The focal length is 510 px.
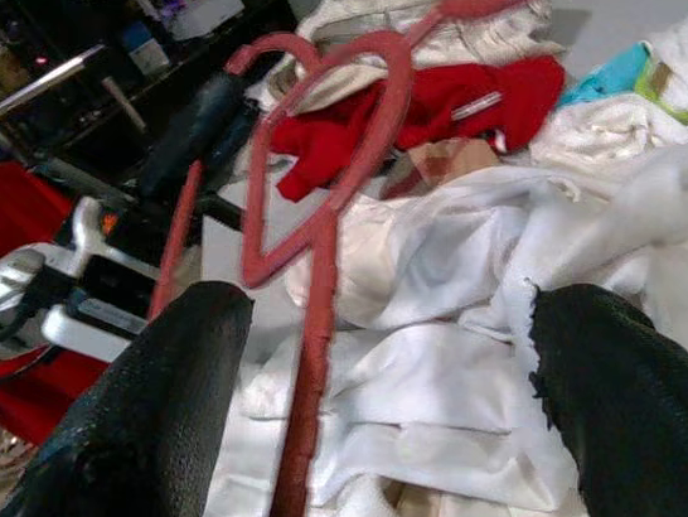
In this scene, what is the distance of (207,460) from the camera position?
78 mm

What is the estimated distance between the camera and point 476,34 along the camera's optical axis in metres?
0.542

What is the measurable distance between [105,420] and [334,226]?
65 mm

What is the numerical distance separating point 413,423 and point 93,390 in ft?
0.706

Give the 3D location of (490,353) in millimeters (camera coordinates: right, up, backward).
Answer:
(77, -50, -266)

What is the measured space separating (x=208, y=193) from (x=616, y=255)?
19.0 cm

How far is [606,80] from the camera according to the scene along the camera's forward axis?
0.431m

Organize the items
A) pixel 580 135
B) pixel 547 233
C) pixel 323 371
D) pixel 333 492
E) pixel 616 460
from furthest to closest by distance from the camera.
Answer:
pixel 580 135, pixel 333 492, pixel 547 233, pixel 323 371, pixel 616 460

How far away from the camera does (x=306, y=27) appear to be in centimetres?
61.0

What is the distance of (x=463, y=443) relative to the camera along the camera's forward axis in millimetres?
234

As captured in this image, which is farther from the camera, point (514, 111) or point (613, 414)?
point (514, 111)

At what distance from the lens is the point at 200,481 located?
0.249 feet

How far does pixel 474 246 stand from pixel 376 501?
0.149 meters

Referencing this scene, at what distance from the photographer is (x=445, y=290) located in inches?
12.09

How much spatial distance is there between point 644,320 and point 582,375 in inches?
0.54

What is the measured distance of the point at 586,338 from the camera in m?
0.083

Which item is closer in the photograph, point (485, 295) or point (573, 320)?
point (573, 320)

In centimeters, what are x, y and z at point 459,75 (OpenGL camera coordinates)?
(11.3, 17.9, -48.6)

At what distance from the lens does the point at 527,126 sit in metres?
0.449

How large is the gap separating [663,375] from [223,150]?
20.8cm

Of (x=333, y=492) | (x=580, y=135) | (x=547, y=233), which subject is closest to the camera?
(x=547, y=233)

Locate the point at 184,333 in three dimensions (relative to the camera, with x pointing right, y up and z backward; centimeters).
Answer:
(-2.4, -1.2, -7.8)

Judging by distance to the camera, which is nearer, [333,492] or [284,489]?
[284,489]
